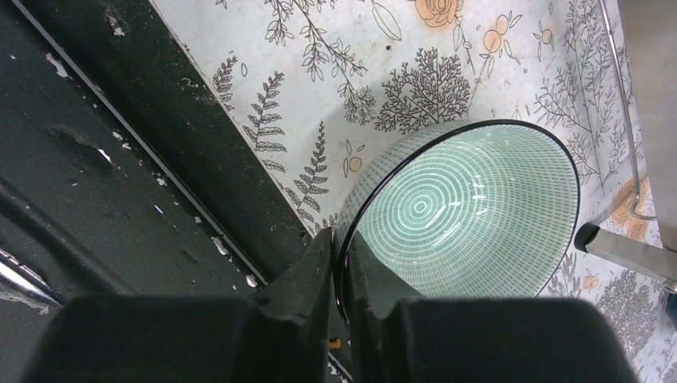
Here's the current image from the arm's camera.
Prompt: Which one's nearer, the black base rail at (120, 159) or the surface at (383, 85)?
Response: the black base rail at (120, 159)

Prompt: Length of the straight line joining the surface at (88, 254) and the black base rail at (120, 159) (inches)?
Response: roughly 1.6 inches

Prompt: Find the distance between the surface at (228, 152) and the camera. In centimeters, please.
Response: roughly 15.3 centimeters

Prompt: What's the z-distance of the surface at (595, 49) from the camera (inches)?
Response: roughly 8.6 inches

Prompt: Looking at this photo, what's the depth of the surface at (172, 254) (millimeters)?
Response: roughly 151 millimeters

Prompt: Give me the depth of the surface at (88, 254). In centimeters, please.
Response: roughly 13.7 centimeters

